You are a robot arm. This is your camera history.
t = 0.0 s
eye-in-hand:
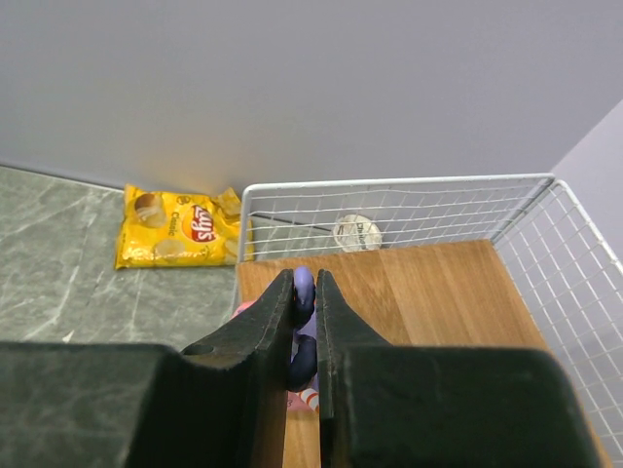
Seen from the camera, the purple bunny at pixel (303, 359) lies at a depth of 12.0 centimeters.
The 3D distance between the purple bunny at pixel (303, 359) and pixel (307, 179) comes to 57.2 centimeters.
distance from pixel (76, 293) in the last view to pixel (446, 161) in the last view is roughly 62.2 centimeters
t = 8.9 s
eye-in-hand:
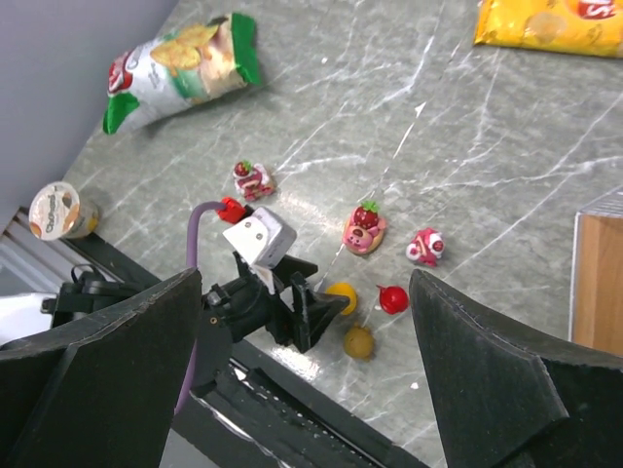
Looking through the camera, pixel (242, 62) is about 56.0 centimeters away.
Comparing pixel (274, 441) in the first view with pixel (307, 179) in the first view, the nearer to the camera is pixel (274, 441) in the first view.
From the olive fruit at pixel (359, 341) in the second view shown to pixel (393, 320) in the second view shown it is 6.8 centimeters.
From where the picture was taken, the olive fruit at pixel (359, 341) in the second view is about 46.2 centimeters away.
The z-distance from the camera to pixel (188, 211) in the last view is 60.9 centimeters.
